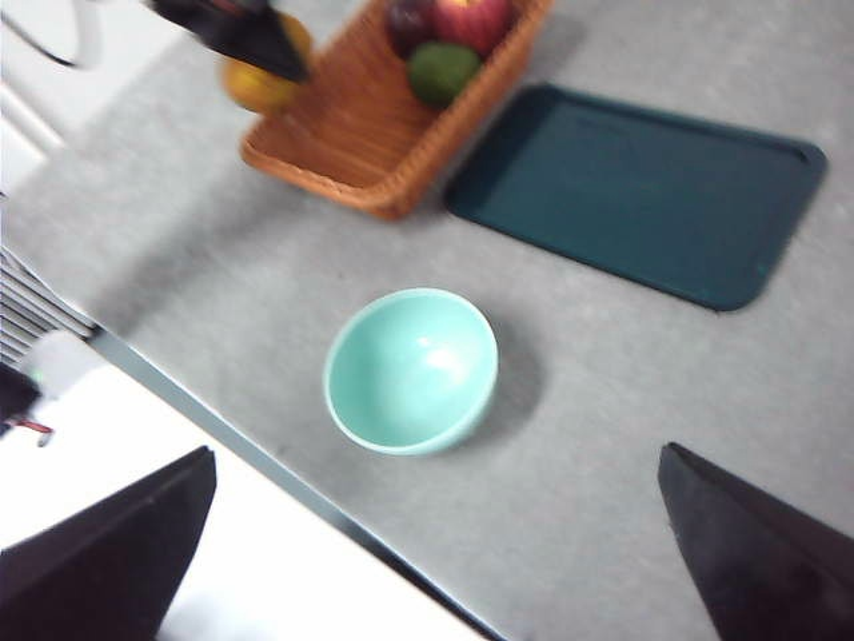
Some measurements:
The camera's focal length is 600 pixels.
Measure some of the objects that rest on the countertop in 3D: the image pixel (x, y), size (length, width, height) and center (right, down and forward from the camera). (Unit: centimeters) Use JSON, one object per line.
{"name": "mint green bowl", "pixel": [414, 371], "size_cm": [11.6, 11.6, 6.0], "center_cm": [-0.7, 4.0, 42.2]}

